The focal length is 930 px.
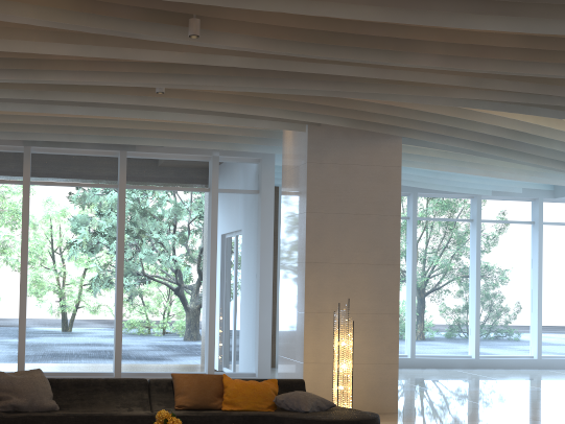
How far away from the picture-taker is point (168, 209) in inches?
545

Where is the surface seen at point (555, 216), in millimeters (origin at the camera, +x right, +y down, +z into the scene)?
(5677, 111, 19762)

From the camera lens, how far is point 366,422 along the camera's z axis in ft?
28.9

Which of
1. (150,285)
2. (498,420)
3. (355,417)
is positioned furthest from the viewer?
(150,285)

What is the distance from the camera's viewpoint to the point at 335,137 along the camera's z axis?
38.6 ft

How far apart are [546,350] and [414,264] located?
3.49 metres

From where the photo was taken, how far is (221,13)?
733 centimetres

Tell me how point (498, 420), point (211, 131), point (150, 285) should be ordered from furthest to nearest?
point (150, 285)
point (211, 131)
point (498, 420)

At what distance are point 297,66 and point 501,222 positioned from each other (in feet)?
39.2

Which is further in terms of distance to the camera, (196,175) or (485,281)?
(485,281)

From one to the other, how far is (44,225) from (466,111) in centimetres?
614

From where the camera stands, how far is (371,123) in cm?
1151

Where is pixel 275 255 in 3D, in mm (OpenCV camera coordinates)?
(-146, 843, 17949)

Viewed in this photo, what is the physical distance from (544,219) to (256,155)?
8222mm

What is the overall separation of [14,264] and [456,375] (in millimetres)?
8450

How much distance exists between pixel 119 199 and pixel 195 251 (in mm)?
1397

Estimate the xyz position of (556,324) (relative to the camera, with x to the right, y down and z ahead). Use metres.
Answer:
(5.68, 2.35, 19.60)

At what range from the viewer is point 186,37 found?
24.1 ft

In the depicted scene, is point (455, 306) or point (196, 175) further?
point (455, 306)

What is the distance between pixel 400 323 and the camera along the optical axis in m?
18.7

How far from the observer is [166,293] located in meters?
13.7

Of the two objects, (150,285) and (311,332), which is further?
(150,285)

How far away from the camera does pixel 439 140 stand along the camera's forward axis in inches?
489
